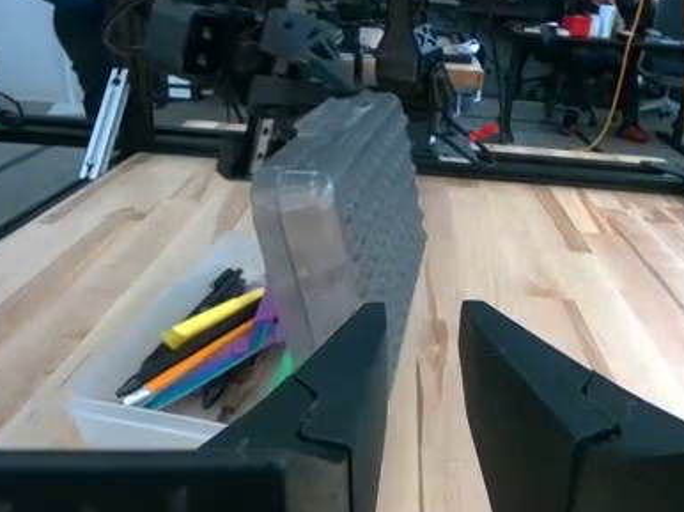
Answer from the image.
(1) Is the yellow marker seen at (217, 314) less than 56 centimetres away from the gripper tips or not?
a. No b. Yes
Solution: b
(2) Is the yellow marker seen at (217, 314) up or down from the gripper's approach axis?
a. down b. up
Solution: a
